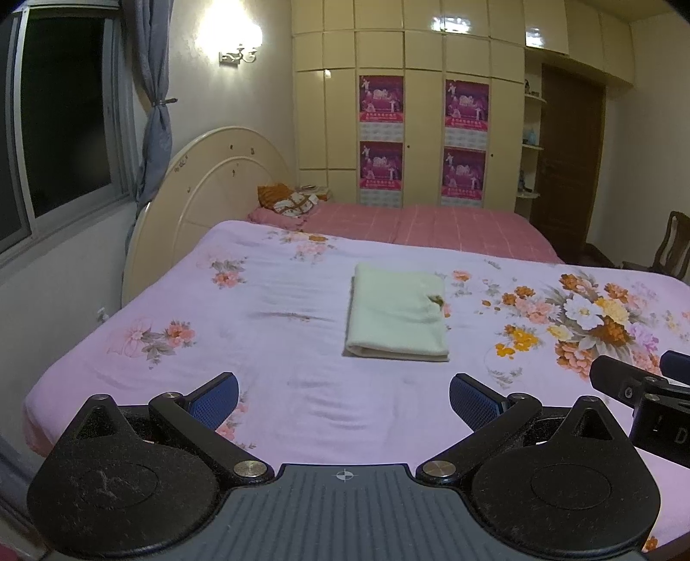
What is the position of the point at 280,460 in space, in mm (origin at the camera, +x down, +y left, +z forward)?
(208, 83, 375)

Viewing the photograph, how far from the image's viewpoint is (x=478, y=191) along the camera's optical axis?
2679mm

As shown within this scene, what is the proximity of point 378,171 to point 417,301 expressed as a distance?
95.42 inches

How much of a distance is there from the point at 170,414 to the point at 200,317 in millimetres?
599

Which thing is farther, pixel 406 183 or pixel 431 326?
pixel 406 183

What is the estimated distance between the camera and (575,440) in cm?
6.0

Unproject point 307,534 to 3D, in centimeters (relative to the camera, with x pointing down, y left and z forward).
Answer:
(4.0, 0.6, 4.4)

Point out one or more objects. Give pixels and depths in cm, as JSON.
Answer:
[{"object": "pale green cloth", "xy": [397, 318], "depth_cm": 60.5}, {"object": "floral sheet", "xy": [276, 311], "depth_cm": 66.6}]

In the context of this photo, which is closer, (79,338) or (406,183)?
(79,338)

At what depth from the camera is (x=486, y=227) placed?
6.286 feet

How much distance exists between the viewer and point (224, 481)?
0.061 m

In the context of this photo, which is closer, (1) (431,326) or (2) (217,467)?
(2) (217,467)

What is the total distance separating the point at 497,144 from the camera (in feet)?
7.913

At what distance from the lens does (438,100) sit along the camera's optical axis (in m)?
2.314

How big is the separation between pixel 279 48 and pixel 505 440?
2932mm

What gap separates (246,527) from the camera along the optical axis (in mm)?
44

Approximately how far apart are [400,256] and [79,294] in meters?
1.166

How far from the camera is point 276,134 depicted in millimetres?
2323
